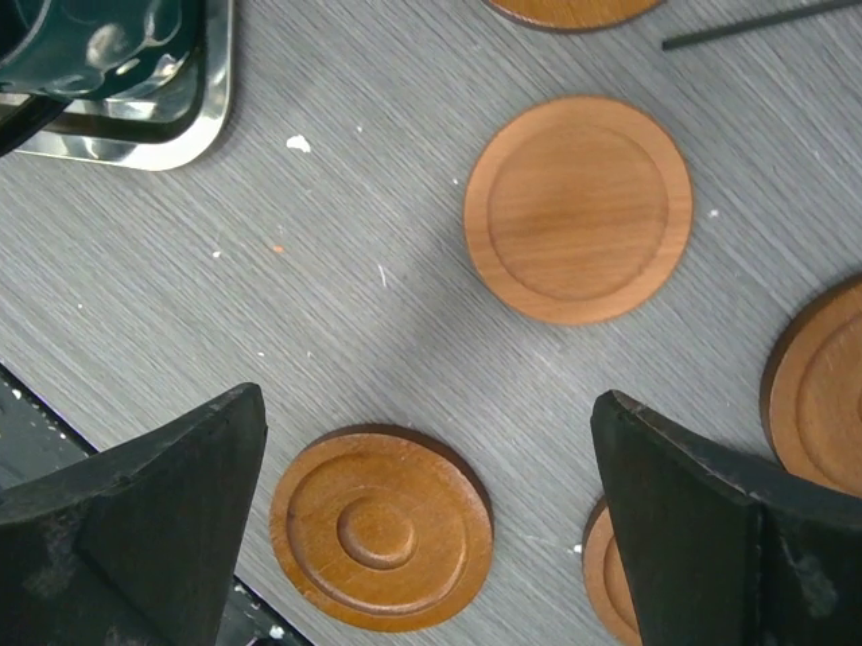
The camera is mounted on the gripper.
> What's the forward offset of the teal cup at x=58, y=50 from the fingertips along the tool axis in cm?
9.5 centimetres
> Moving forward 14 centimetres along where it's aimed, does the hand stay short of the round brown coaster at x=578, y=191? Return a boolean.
false
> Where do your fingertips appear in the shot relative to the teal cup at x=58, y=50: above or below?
below
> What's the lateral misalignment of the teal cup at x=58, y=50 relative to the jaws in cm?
11.2 centimetres to the left
